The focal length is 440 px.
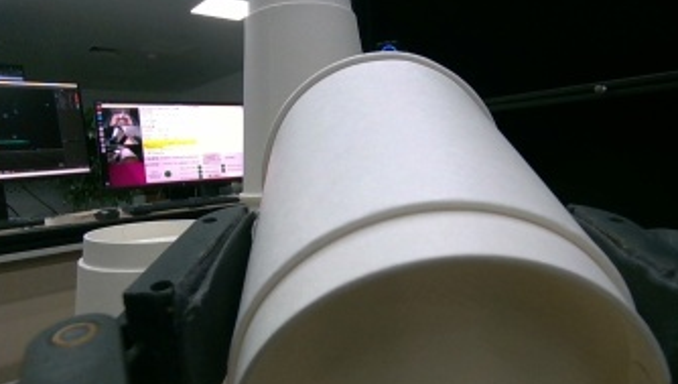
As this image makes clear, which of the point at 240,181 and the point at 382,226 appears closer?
the point at 382,226

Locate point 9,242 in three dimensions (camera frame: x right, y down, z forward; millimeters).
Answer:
(-649, 101, 913)

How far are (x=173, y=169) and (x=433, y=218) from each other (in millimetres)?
2073

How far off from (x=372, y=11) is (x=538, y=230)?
4.316 feet

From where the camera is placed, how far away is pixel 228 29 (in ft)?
13.498

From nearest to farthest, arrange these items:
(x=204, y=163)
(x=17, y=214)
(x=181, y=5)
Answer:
(x=17, y=214), (x=204, y=163), (x=181, y=5)

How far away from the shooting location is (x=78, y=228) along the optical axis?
0.986m

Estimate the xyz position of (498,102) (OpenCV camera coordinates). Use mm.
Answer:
(375, -210, 1012)

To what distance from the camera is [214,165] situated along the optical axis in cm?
209.4

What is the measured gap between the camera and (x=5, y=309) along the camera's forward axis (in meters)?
1.313

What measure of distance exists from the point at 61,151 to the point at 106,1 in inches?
89.17

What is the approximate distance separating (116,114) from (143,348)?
6.677ft

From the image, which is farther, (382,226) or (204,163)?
(204,163)

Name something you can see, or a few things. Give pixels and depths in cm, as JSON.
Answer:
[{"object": "cup", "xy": [419, 202], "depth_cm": 6.1}]

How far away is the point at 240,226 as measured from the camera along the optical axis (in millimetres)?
94

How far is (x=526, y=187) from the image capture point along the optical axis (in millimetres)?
70

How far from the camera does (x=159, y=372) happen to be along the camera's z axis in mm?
69

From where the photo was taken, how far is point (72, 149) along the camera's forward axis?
1.808 meters
